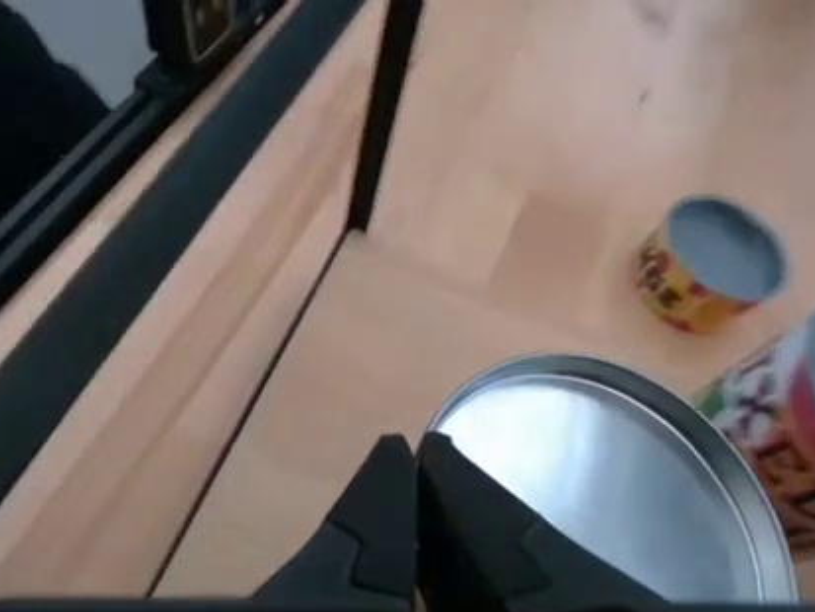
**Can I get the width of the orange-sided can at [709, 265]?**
7.3 centimeters.

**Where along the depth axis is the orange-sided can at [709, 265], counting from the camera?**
30.8 centimeters.

